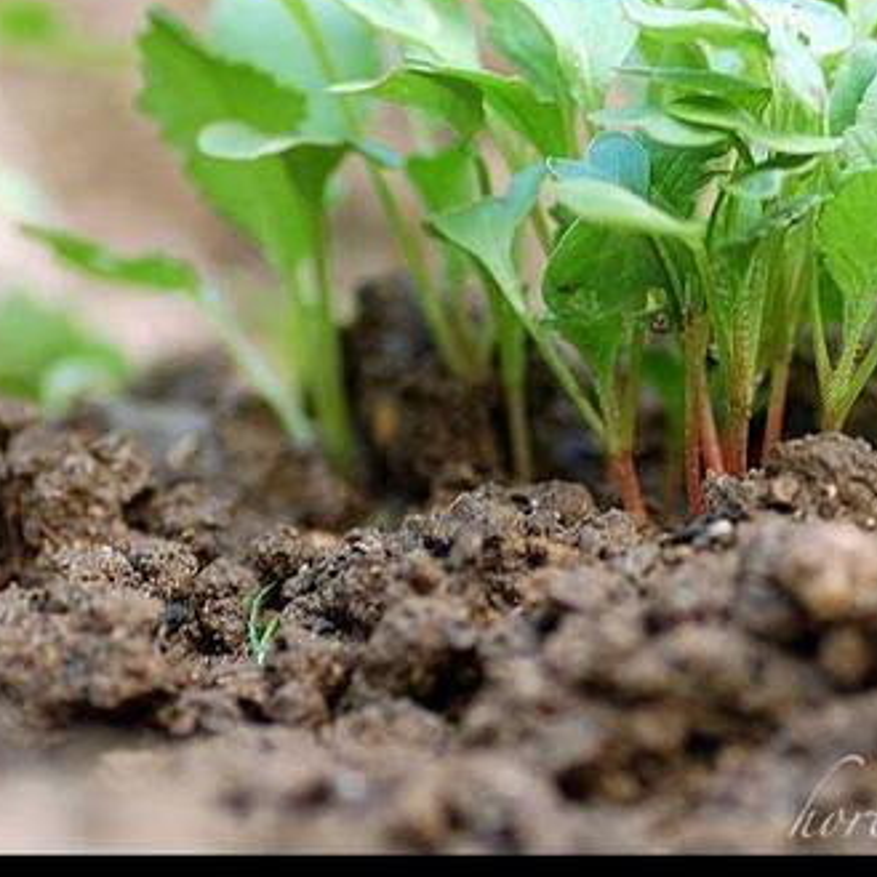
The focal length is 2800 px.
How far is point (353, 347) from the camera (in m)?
0.30
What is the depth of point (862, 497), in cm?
22.8
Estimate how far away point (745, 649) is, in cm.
20.4
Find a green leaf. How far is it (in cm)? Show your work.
Position in the image: (249, 102)
Edge pixels: (150, 19), (318, 246)
Apparent size = √((318 − 150)² + (246 − 19)²) = 282 px
True size ≈ 2.9 cm
Distance = focal length × true size ÷ apparent size = 2800 × 2.9 ÷ 282 = 28.8 cm
